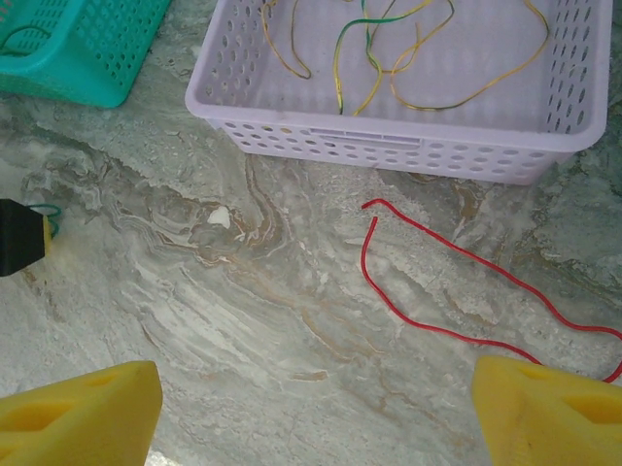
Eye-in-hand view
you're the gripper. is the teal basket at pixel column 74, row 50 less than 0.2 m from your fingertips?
no
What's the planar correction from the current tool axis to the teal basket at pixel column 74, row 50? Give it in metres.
The alignment correction needed for the teal basket at pixel column 74, row 50 in the gripper frame is 0.184 m to the left and 0.076 m up.
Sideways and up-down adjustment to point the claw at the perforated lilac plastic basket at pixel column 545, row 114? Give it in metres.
Depth aside, aligning with the perforated lilac plastic basket at pixel column 545, row 114 needs a move of 0.171 m to the right and 0.034 m up.
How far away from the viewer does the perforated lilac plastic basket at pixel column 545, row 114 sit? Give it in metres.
The perforated lilac plastic basket at pixel column 545, row 114 lies at roughly 0.275 m from the camera.
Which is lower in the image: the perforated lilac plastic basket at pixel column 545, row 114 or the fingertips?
In the image, the fingertips appear lower than the perforated lilac plastic basket at pixel column 545, row 114.
